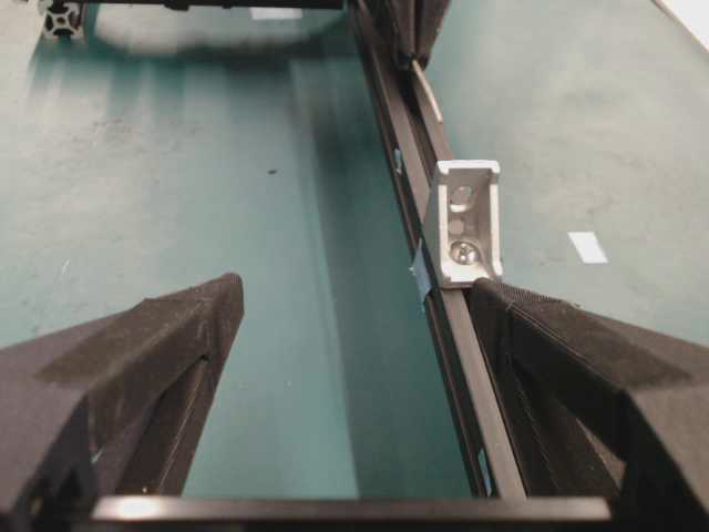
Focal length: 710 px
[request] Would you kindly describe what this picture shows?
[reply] It shows two dark gripper fingers over a green surface, with a small silver bracket fixed by a screw to a long dark rail.
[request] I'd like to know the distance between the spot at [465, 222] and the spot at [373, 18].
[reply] Looks like 153 millimeters.
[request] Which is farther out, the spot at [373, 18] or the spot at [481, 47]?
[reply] The farther one is the spot at [481, 47].
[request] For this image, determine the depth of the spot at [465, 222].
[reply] Close to 227 millimeters.
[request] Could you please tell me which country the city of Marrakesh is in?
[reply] Morocco
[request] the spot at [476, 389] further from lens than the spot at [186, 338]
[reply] Yes.
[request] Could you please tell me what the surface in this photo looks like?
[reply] It is a flat, green surface with some scuffs and marks on it.
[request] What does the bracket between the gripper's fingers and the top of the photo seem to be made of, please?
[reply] It seems to be made of silver-coloured metal.
